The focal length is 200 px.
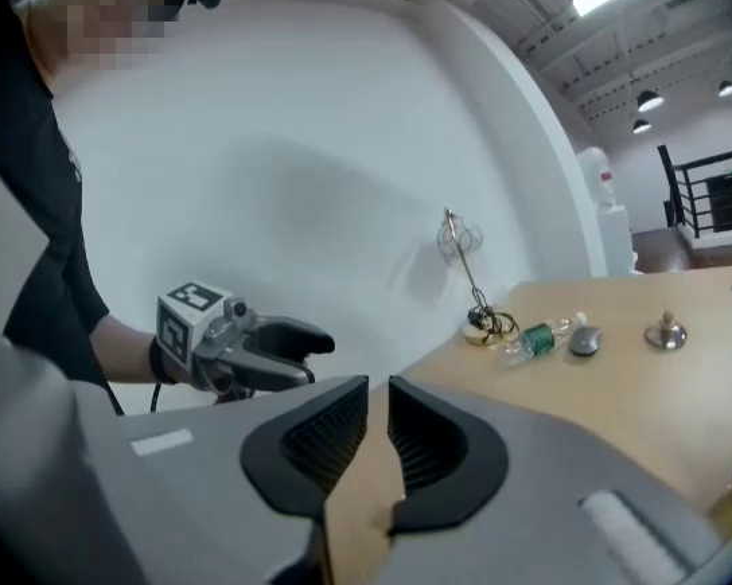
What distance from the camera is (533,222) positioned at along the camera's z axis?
0.826 meters

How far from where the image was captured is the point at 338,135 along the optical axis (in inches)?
20.48

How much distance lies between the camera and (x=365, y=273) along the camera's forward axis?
1.786ft

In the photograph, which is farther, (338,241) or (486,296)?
(486,296)

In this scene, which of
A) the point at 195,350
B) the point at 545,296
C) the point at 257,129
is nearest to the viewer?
the point at 195,350

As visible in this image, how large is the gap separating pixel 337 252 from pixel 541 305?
0.665 m

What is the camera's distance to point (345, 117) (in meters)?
0.526

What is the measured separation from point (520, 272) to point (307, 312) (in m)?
0.917

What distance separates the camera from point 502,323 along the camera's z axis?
51.0cm

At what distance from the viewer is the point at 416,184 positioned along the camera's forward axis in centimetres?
60.6

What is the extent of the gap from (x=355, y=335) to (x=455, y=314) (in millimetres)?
351

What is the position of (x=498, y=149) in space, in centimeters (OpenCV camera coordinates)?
(68.6, -74.2, 78.8)

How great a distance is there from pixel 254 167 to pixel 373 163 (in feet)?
1.126

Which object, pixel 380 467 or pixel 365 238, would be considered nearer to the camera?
pixel 380 467

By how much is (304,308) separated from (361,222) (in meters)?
0.275

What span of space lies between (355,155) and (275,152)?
0.235 m

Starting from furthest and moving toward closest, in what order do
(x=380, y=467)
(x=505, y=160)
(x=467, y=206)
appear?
1. (x=505, y=160)
2. (x=467, y=206)
3. (x=380, y=467)

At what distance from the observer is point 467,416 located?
0.065 meters

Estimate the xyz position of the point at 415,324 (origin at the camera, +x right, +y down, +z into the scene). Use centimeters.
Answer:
(14.6, 9.8, 59.5)

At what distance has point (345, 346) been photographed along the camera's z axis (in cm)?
52.3

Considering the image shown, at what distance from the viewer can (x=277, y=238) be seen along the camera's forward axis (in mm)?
471

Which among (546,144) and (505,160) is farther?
(505,160)

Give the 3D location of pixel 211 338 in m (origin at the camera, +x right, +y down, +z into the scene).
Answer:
(-0.163, 0.050, 0.188)
